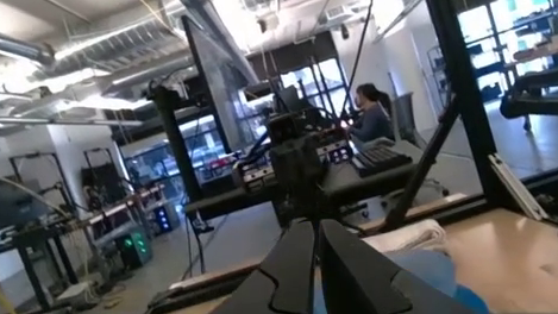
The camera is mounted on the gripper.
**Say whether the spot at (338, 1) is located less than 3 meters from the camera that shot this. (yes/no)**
no

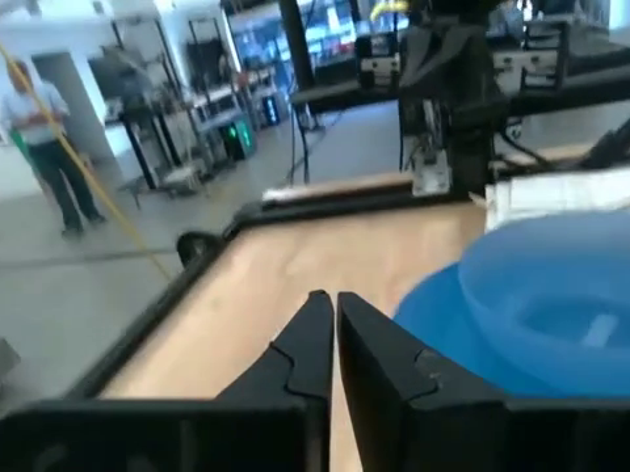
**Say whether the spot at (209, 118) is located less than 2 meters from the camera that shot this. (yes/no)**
no

